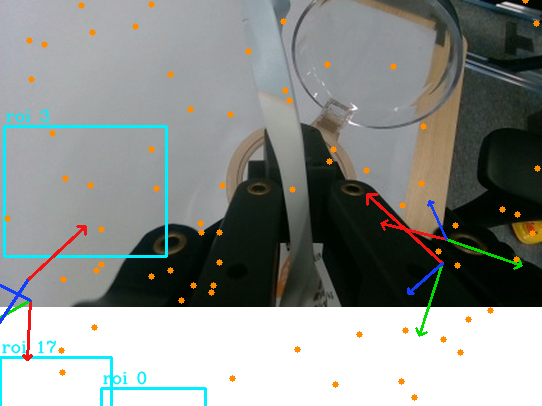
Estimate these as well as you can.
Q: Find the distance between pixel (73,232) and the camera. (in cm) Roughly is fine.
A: About 23 cm.
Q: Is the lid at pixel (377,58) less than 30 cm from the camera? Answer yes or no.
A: Yes.
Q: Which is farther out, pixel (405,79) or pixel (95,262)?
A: Pixel (95,262).
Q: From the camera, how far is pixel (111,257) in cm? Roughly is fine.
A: About 23 cm.
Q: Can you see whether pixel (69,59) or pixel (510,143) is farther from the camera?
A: Pixel (510,143).
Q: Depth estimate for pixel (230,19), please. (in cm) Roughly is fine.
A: About 32 cm.
